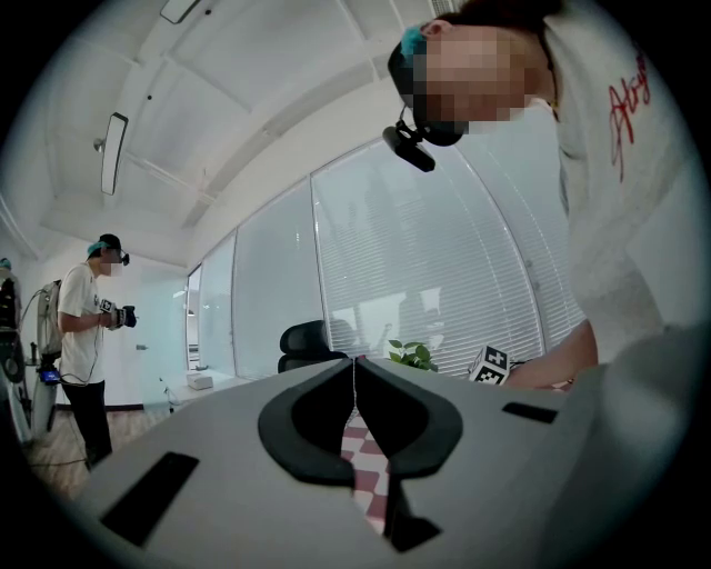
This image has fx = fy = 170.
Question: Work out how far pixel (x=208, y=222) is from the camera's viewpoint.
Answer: About 2203 mm

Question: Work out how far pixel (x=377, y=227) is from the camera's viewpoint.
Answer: About 956 mm

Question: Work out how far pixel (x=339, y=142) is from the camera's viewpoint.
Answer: About 1222 mm

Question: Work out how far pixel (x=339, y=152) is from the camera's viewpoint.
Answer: About 1196 mm

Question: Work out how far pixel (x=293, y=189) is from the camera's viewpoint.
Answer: About 1349 mm

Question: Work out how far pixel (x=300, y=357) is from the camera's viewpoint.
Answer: About 877 mm

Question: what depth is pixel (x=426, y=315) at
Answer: About 771 mm

